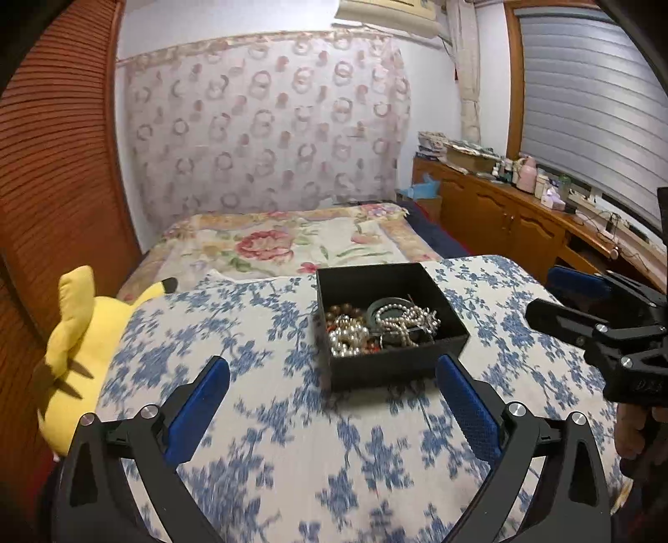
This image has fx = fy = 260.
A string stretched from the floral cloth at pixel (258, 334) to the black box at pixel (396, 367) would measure 16.0 centimeters.
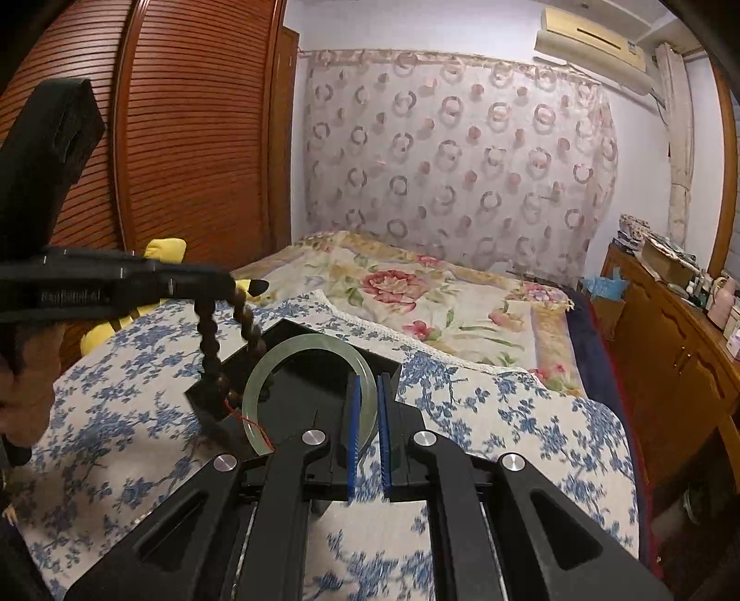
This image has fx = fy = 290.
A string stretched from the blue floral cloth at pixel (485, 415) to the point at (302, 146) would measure 230.3 centimeters.
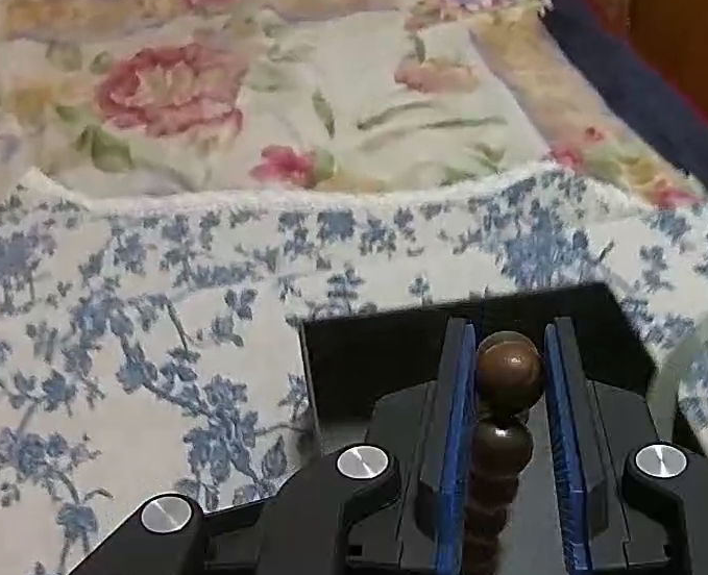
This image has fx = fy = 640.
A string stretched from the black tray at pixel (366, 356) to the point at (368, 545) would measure 17.9 centimeters.
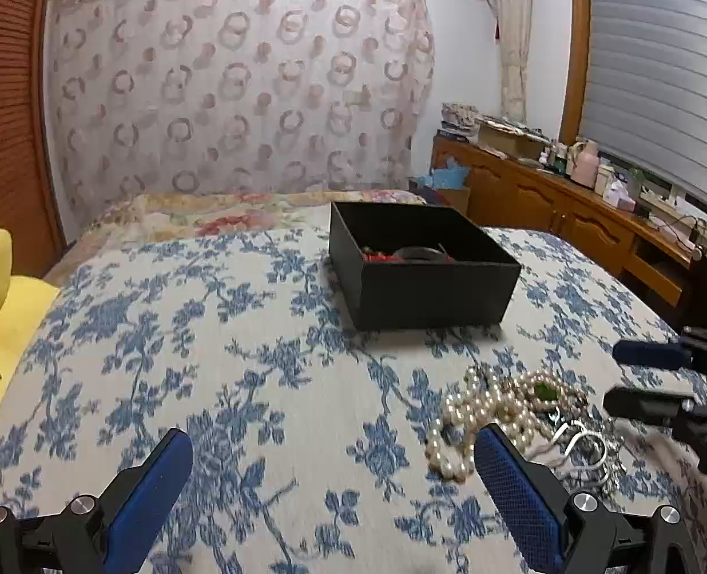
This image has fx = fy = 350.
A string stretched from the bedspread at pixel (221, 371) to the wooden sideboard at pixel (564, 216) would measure 161.0 centimeters.
